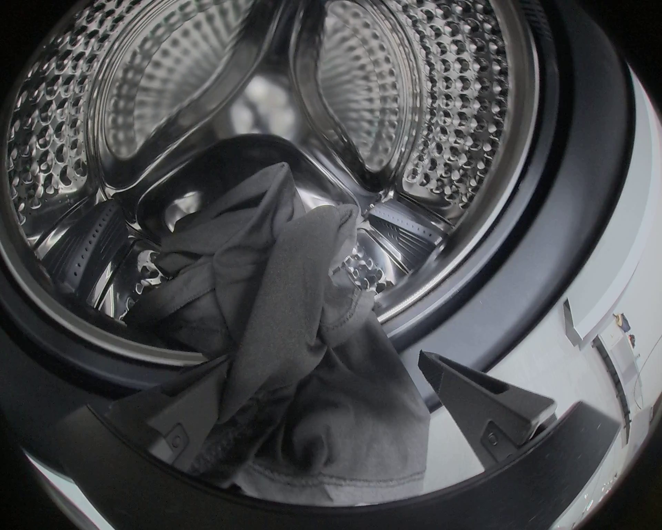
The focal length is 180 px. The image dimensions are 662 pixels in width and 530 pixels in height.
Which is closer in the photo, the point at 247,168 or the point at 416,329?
the point at 416,329

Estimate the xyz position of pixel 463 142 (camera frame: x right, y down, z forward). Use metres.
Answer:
(0.184, -0.169, 0.180)

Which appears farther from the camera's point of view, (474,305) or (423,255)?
(423,255)

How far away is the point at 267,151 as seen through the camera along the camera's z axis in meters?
0.20

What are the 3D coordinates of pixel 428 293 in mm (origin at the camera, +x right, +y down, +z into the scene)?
(76, 22, 126)

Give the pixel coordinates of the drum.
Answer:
[387, 105]

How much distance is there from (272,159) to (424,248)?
8.99 inches

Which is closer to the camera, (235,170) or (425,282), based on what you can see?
(425,282)

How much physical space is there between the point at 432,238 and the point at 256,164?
0.24 metres

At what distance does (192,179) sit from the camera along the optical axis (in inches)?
7.23

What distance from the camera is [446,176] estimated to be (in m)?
0.22

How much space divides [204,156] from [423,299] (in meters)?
0.28

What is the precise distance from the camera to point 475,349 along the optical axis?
0.296ft

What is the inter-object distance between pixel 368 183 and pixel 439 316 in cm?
26.2

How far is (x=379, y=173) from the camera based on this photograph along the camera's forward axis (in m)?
0.30

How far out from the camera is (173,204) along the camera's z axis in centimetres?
19.4

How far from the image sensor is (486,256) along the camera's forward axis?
0.336ft

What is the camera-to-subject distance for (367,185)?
0.993ft
